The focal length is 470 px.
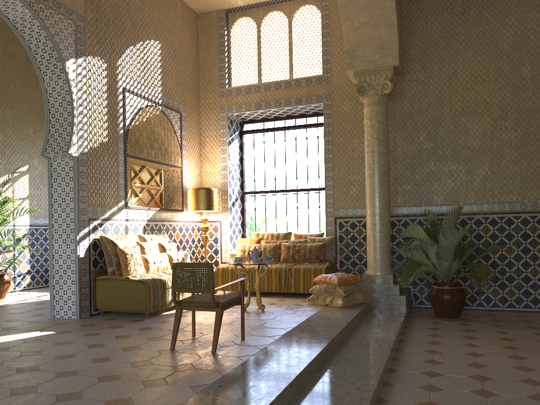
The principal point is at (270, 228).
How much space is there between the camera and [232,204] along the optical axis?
13573mm

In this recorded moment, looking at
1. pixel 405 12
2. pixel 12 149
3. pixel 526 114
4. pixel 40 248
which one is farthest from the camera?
pixel 40 248

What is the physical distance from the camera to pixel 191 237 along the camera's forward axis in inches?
512

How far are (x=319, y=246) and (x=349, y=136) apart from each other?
117 inches

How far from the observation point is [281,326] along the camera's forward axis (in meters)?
7.90

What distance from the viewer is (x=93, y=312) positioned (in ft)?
30.4

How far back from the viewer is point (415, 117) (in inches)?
455

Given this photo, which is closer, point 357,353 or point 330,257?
point 357,353

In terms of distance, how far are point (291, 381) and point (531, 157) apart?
8696 mm

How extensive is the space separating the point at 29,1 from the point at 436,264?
361 inches

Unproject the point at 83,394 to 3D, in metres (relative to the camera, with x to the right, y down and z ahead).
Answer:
(-1.89, 1.68, 4.73)

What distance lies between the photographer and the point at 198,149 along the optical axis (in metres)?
13.5

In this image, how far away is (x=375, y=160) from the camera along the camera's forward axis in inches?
432

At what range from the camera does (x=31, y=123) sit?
46.5 feet

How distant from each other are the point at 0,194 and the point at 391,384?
39.3 ft

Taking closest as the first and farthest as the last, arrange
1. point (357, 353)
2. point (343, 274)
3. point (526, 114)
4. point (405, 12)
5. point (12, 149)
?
point (357, 353)
point (343, 274)
point (526, 114)
point (405, 12)
point (12, 149)

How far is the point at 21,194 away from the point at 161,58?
19.7ft

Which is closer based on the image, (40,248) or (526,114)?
(526,114)

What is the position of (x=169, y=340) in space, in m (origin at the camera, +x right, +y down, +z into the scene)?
(-1.51, 1.68, 7.00)

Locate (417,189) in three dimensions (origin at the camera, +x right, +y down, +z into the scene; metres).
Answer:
(3.66, -0.96, 11.54)

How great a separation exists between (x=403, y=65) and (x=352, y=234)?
4418 mm

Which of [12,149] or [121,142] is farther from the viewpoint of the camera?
[12,149]

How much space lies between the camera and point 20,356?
6.29 meters
